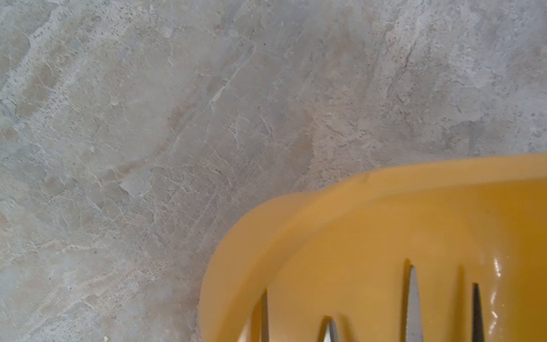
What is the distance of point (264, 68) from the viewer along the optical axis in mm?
206

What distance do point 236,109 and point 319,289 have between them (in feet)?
0.335

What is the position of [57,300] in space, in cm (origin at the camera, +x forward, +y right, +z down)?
(15.1, -10.8, 6.1)

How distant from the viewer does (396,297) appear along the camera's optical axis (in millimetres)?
158

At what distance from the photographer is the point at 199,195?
181 millimetres

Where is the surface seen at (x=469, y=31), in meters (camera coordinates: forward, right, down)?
(0.247, 0.119, -0.080)

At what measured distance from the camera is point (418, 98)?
22.8 cm

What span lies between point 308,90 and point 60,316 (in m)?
0.177

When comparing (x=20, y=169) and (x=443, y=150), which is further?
(x=443, y=150)

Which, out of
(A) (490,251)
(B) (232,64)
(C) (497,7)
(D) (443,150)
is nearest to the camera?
(A) (490,251)

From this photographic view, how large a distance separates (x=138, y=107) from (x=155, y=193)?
0.151 ft

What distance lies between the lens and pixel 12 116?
6.41 inches

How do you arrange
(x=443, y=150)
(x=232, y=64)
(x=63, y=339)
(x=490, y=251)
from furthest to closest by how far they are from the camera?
(x=443, y=150), (x=232, y=64), (x=490, y=251), (x=63, y=339)

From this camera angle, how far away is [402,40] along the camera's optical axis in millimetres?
233

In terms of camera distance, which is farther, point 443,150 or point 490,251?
point 443,150

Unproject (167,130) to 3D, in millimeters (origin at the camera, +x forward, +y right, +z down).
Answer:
(183, -60, -20)

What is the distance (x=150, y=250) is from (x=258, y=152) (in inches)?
3.06

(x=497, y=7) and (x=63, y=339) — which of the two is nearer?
(x=63, y=339)

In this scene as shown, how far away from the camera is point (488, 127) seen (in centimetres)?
23.6

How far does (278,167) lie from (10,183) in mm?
143

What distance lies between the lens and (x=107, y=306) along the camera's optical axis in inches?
6.19

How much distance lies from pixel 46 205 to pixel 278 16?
0.547 feet

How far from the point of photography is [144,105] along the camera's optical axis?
183mm
